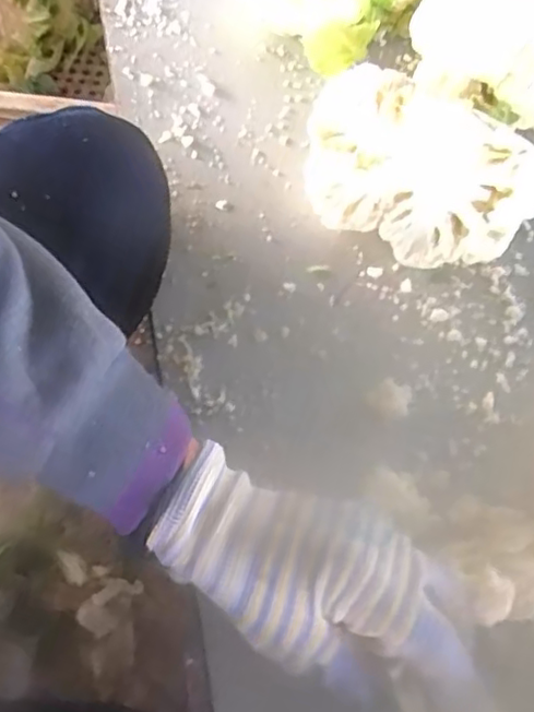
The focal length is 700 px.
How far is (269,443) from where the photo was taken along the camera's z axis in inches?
15.00

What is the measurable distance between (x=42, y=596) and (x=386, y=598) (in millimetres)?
398

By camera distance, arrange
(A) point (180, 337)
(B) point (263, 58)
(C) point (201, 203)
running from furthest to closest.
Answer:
(B) point (263, 58)
(C) point (201, 203)
(A) point (180, 337)

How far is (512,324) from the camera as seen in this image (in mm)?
429

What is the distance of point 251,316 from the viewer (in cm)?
41.2

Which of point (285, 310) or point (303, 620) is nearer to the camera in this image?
point (303, 620)

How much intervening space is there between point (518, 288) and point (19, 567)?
44.8 cm

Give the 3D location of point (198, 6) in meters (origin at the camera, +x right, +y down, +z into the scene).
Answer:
(-0.057, -0.293, 0.555)

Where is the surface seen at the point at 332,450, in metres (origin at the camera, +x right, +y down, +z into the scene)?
(0.035, 0.049, 0.381)

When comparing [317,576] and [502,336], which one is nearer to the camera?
[317,576]

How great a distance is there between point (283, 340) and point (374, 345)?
5.4 centimetres

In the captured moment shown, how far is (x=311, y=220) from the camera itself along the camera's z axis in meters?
0.446

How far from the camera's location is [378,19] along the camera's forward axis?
1.530 feet

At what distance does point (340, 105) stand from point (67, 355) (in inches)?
9.95

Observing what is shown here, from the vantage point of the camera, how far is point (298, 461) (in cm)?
37.7

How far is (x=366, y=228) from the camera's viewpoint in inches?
17.10

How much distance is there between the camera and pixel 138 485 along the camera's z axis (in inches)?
11.41

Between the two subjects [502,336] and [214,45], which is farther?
[214,45]

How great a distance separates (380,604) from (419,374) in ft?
0.538

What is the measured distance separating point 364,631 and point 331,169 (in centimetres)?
26.5

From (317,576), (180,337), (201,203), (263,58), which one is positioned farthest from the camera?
(263,58)

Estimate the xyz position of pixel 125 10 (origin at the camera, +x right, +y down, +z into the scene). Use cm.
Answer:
(-11.6, -28.4, 54.2)

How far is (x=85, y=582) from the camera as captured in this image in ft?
1.913
